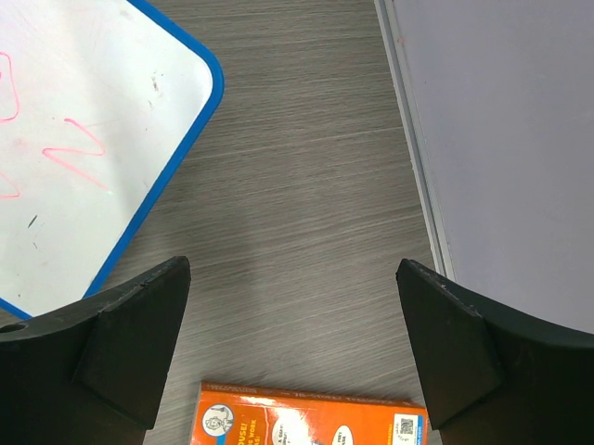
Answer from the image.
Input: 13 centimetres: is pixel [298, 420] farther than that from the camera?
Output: Yes.
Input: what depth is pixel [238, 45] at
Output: Roughly 32.8 centimetres.
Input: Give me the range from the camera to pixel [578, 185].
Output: Roughly 25.9 centimetres.
